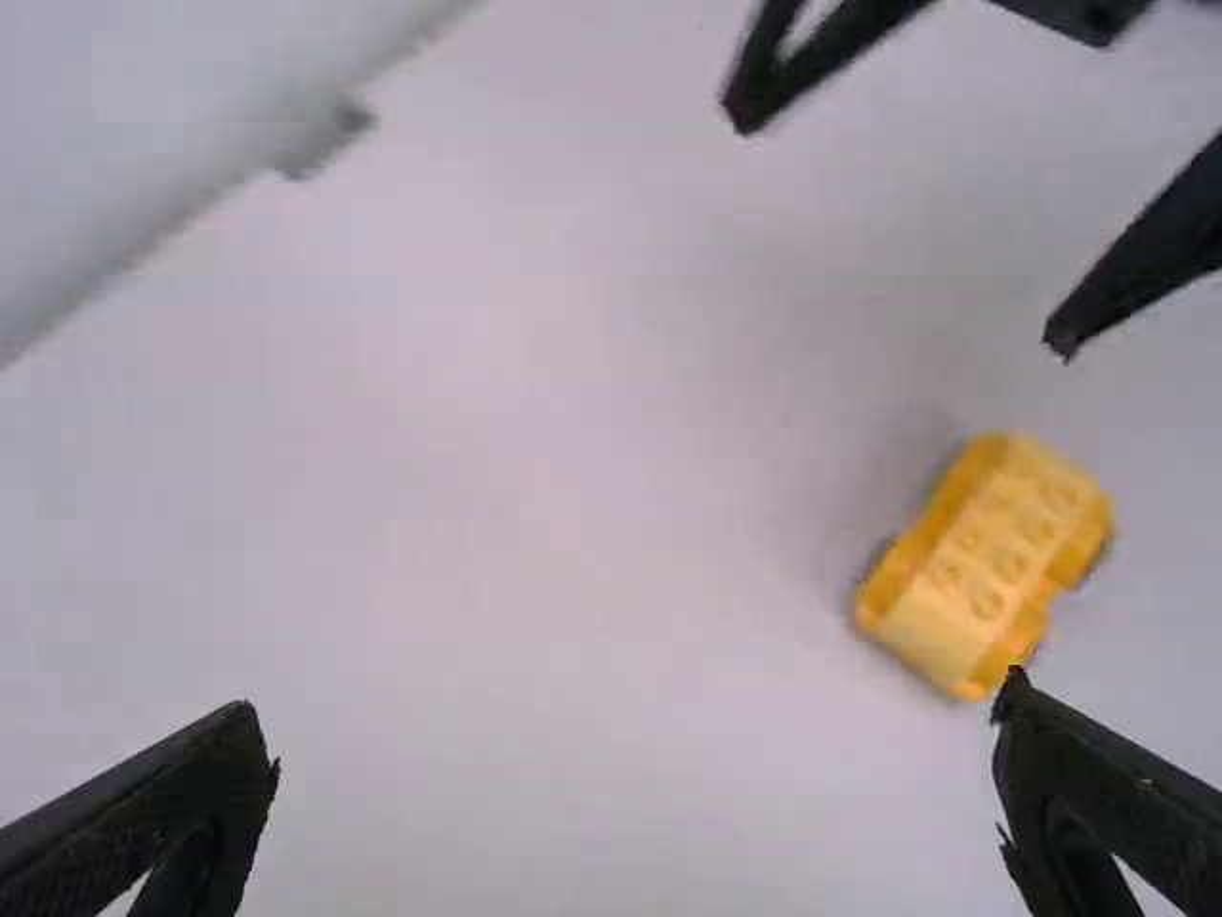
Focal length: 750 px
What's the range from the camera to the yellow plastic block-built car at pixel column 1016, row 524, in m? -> around 0.248 m
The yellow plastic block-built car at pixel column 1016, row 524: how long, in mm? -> around 89 mm
